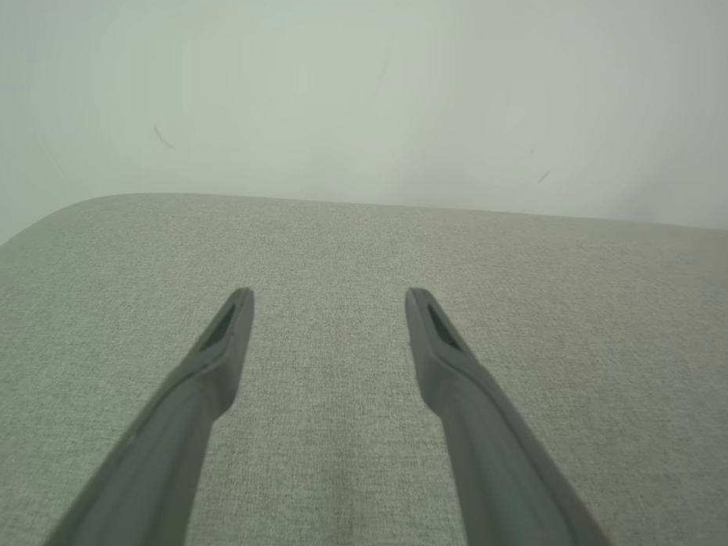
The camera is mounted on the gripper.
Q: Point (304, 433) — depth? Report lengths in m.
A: 0.177
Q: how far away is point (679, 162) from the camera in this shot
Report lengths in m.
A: 0.583
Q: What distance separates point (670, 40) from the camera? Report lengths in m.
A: 0.489
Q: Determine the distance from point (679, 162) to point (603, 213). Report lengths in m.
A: 0.120
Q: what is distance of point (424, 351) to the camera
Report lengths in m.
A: 0.085
